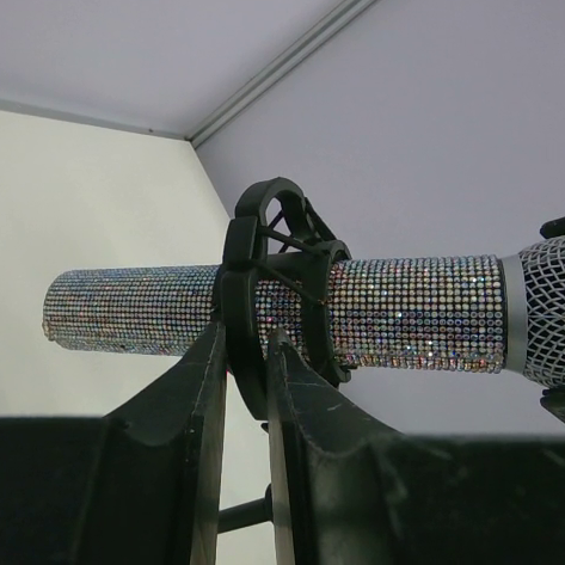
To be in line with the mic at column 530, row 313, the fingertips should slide 0.08 metres right.
